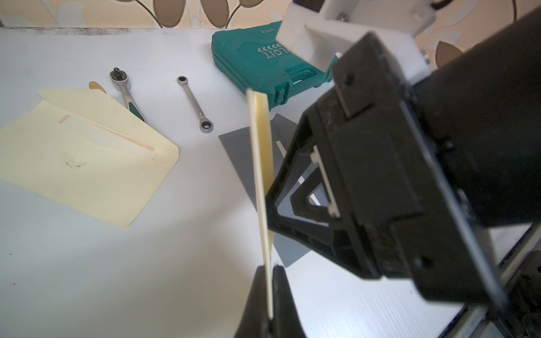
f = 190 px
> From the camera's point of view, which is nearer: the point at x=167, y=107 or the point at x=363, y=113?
Of the two, the point at x=167, y=107 and the point at x=363, y=113, the one nearest the camera is the point at x=363, y=113.
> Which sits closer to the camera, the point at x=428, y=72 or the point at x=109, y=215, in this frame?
Depth-wise, of the point at x=428, y=72 and the point at x=109, y=215, the nearer is the point at x=428, y=72.
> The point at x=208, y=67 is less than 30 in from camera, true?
Yes
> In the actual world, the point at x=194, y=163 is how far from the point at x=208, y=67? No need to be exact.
The point at x=194, y=163 and the point at x=208, y=67 are 9 in apart.
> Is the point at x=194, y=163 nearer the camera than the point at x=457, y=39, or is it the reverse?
Depth-wise, of the point at x=194, y=163 and the point at x=457, y=39, the nearer is the point at x=194, y=163.
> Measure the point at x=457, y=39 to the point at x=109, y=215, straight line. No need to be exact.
Straight-line distance, the point at x=457, y=39 to the point at x=109, y=215: 34 in.
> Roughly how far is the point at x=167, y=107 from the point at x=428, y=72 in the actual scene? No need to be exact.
The point at x=167, y=107 and the point at x=428, y=72 are 14 in apart.
